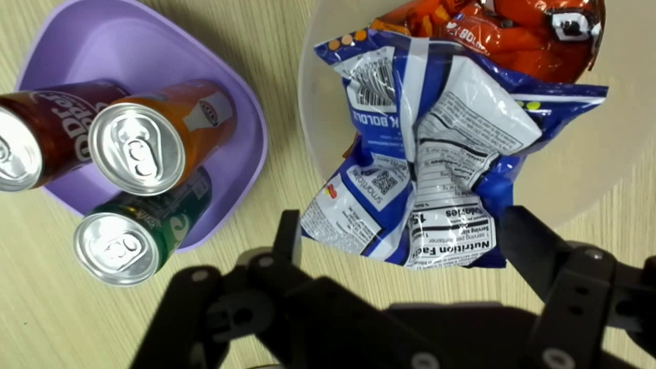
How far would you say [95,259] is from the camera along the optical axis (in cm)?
23.9

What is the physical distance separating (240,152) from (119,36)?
0.413 feet

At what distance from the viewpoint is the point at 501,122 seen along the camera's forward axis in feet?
0.55

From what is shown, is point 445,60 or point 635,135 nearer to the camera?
point 445,60

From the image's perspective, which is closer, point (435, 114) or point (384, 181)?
point (435, 114)

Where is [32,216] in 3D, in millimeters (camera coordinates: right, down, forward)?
(-286, 34, 358)

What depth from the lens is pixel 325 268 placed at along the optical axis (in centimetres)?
35.9

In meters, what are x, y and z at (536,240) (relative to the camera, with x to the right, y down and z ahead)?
(0.071, 0.021, 0.130)

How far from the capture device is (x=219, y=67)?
293 mm

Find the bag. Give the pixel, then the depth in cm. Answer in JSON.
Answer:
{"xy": [425, 169], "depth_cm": 19.6}

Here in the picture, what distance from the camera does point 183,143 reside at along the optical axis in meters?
0.21

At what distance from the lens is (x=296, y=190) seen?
1.086ft

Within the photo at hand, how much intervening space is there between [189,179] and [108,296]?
0.636 ft

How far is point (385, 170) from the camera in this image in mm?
196

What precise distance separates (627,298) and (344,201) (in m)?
0.12

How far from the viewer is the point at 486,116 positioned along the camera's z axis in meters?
0.17

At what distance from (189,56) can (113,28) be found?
6.1 centimetres

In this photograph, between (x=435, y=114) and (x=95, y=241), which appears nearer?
(x=435, y=114)
